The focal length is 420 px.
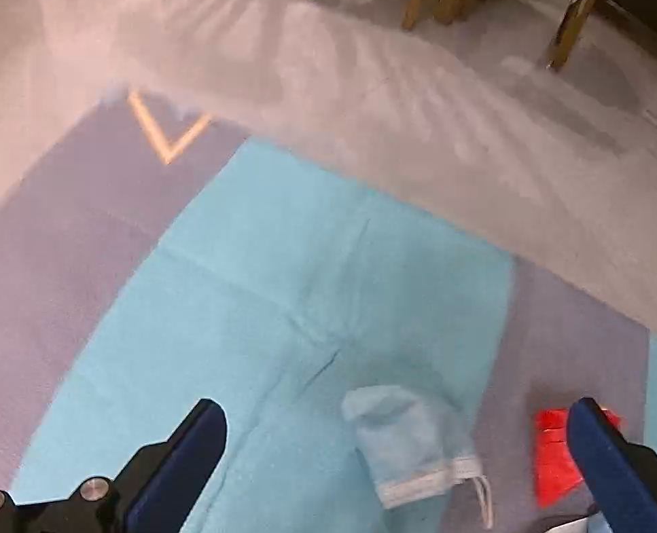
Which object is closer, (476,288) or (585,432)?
(585,432)

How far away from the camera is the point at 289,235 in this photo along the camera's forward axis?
31.1 centimetres

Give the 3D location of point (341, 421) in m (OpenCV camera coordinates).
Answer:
(0.006, 0.095, 0.245)

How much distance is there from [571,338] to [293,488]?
0.247 metres

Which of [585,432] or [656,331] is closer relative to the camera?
[585,432]

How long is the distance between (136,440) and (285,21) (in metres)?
1.231

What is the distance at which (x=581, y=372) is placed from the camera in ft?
0.939

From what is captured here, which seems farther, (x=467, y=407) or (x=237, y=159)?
(x=237, y=159)

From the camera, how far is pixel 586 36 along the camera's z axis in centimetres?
176.0

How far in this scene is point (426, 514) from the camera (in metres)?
0.220

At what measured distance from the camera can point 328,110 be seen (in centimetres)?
90.7

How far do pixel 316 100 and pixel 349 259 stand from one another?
0.727 m

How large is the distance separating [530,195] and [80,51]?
128.9 centimetres

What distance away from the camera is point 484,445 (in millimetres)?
247

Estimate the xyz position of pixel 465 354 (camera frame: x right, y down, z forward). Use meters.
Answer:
(0.095, 0.062, 0.279)

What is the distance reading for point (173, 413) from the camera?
0.231 meters

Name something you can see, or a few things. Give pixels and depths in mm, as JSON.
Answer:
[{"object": "blue mat", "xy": [289, 325], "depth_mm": 273}, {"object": "blue-and-grey floor mat", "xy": [289, 284], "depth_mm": 289}, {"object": "red scrap", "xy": [554, 461], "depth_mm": 223}, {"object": "pale blue face mask", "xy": [412, 447], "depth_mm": 241}]

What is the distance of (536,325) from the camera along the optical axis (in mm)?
300
